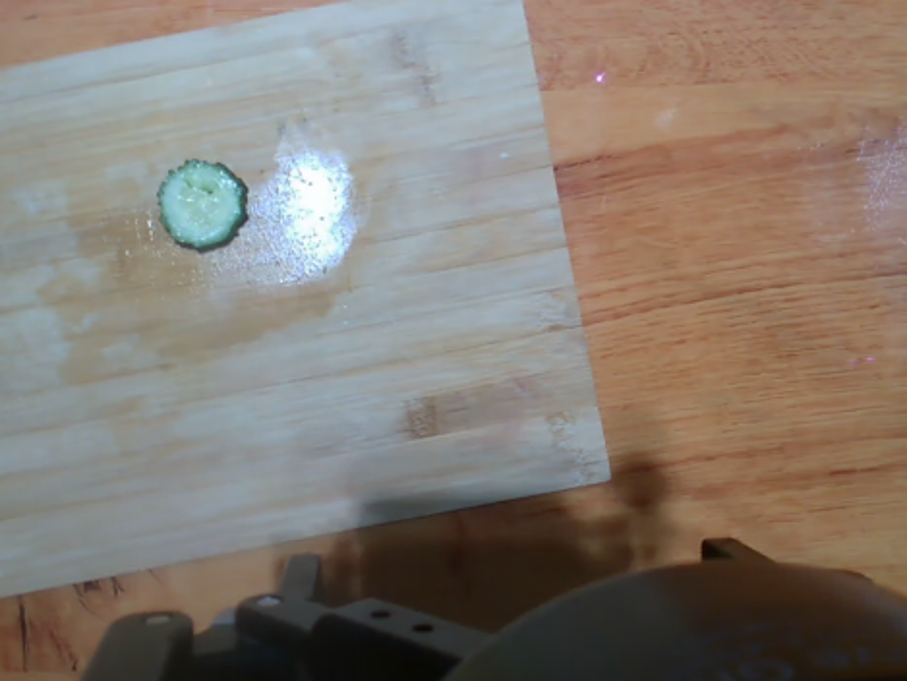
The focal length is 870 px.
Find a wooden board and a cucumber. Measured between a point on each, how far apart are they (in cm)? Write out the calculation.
Wooden board: pixel (169, 403), depth ≈ 41.1 cm
Cucumber: pixel (202, 194), depth ≈ 39.4 cm
Offset in the image plane ≈ 9.7 cm
Depth offset = 41.1 − 39.4 = 1.7 cm
Straight-line distance = √(offset in the image plane² + depth offset²) = √(9.7² + 1.7²) = 9.8 cm
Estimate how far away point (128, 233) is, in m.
0.408
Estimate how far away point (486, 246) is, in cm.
40.9
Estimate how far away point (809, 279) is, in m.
0.422
